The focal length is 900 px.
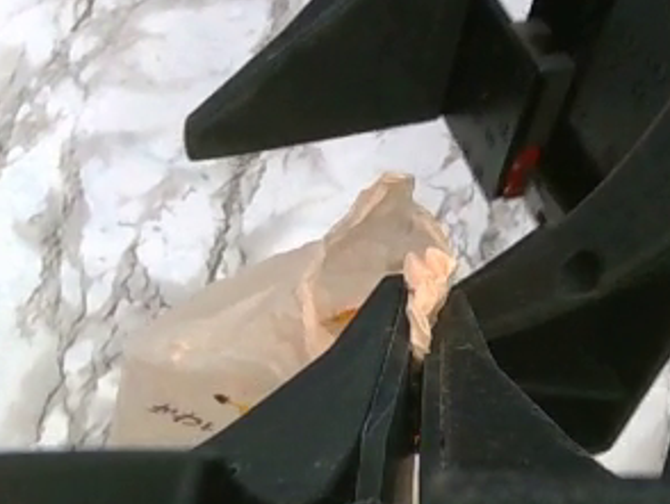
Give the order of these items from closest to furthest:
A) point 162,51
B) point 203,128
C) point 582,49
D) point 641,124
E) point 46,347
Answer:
point 641,124, point 582,49, point 203,128, point 46,347, point 162,51

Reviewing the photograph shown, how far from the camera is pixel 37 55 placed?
60.1cm

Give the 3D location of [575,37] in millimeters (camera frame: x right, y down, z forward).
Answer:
(61, -54, 218)

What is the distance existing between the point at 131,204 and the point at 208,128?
13.04 inches

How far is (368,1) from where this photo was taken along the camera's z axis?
0.233m

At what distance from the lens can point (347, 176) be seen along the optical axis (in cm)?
60.0

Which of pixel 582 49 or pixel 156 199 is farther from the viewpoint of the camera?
pixel 156 199

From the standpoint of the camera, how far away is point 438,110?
0.895 feet

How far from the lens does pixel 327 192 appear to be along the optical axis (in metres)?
0.592

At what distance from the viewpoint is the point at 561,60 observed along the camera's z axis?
21.8 centimetres

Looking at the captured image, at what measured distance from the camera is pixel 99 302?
1.773 feet

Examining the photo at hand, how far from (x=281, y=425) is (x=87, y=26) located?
577 mm

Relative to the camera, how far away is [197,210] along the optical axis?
0.574 meters

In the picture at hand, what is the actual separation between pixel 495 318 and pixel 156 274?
15.86 inches

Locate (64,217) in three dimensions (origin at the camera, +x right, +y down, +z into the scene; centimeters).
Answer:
(-15.9, -2.2, 55.9)

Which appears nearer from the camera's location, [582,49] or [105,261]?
[582,49]

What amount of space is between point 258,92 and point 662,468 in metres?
0.420
